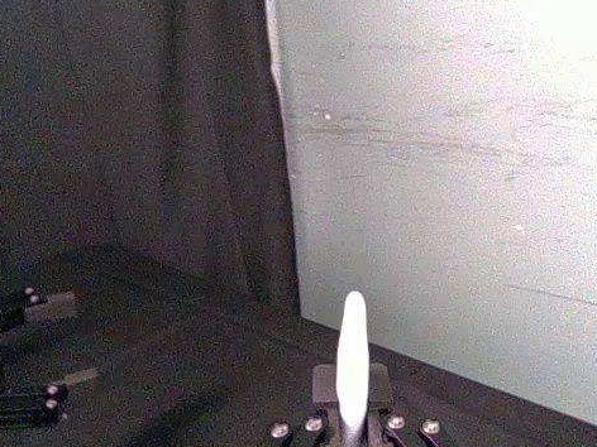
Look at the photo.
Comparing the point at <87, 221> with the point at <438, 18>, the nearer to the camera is the point at <438, 18>.
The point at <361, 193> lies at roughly 0.842 metres from the camera.
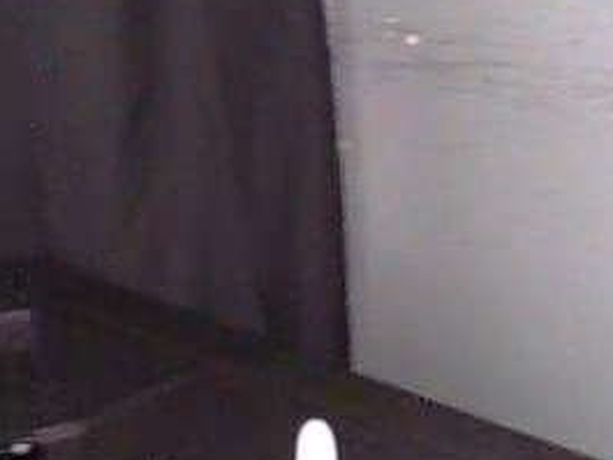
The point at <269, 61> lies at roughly 0.919 metres from the camera.
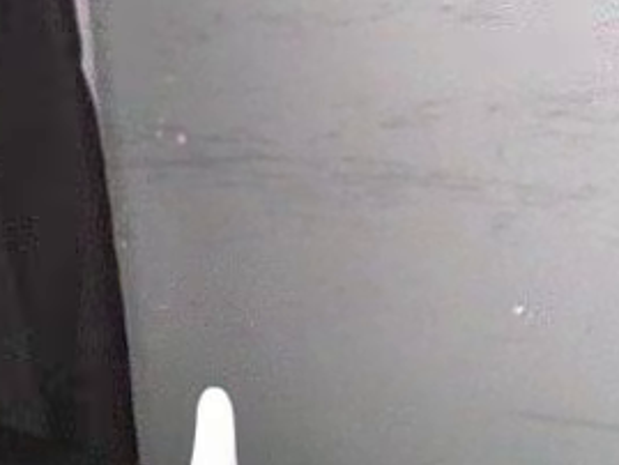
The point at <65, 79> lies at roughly 0.885 metres from the camera.
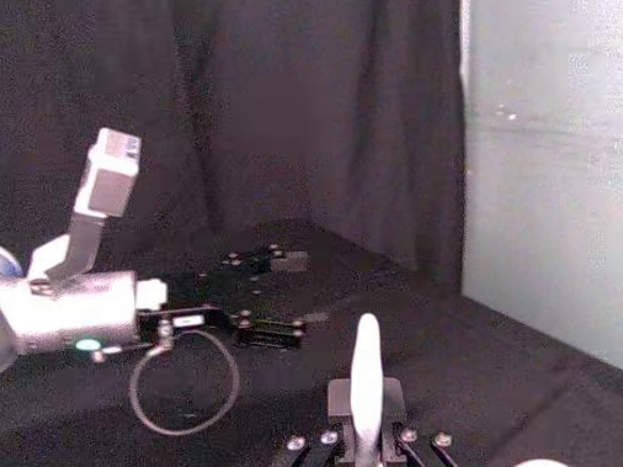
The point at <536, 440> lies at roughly 0.396 metres from the camera.
